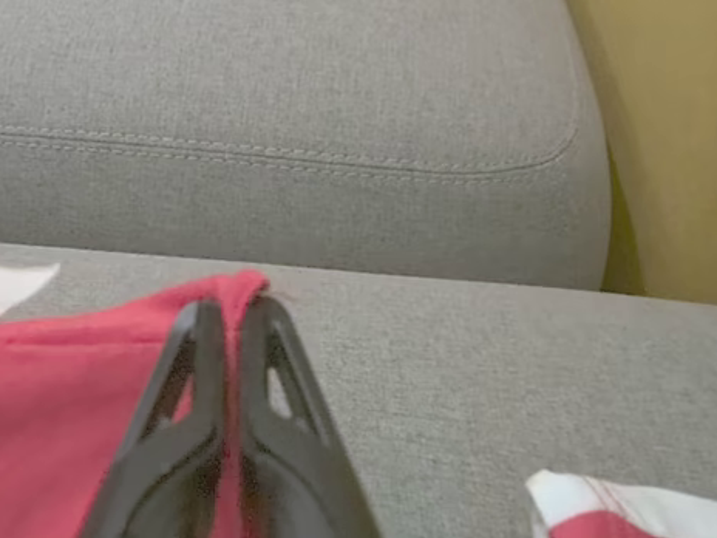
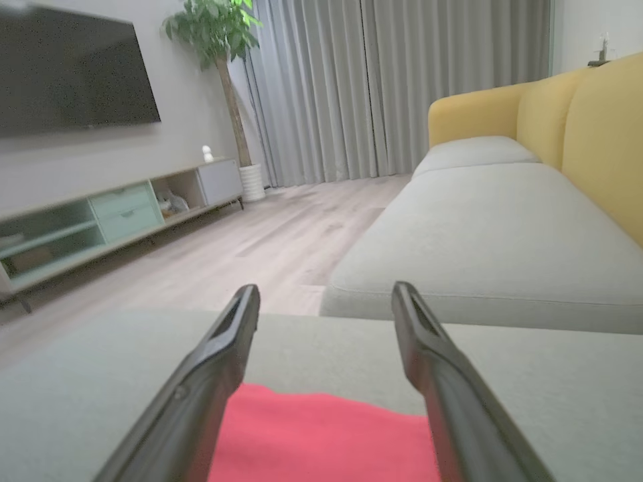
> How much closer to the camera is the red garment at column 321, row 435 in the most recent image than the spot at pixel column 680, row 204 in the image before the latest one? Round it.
0.24 m
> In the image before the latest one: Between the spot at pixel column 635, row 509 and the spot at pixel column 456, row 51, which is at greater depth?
The spot at pixel column 456, row 51
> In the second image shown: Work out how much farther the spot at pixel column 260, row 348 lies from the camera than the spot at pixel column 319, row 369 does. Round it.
0.06 m
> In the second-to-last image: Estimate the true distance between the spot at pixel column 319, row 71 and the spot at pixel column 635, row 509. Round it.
0.28 m
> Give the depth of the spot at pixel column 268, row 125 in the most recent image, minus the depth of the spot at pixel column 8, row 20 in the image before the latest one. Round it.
3.55 m
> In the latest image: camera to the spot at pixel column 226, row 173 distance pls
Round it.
2.94 m
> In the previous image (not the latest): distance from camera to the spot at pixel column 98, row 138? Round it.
0.37 m
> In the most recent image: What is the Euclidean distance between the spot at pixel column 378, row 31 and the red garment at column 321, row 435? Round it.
3.69 m
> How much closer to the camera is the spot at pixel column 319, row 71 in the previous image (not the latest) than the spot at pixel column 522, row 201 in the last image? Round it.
0.40 m
